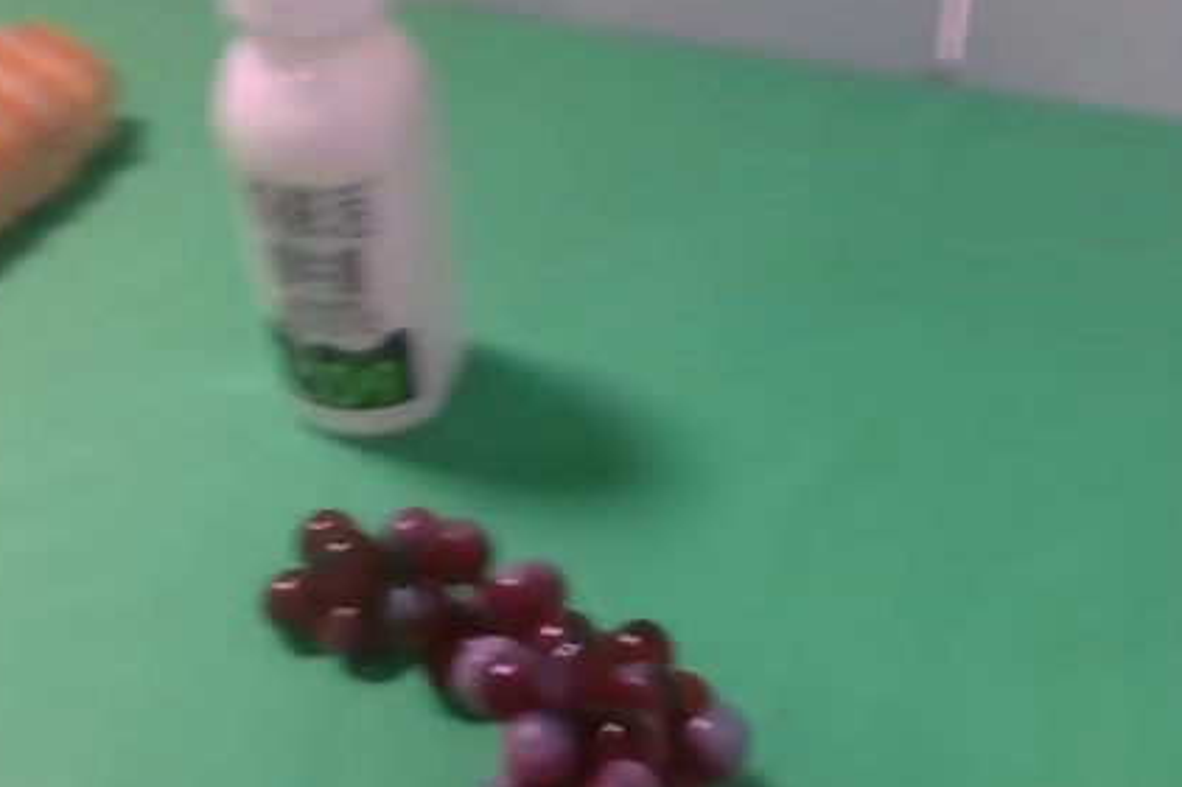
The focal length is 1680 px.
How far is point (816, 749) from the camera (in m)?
0.445
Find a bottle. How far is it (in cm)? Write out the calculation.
Position in the image: (323, 102)
Endpoints: (237, 181), (436, 153)
Apparent size = √((436 − 237)² + (181 − 153)²) = 201 px
True size ≈ 5.4 cm
Distance from the camera = focal length × true size / apparent size = 1680 × 5.4 / 201 = 45.1 cm
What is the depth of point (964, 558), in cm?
49.3
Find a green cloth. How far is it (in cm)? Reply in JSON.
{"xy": [1121, 494], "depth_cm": 51.6}
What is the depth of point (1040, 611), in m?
0.481
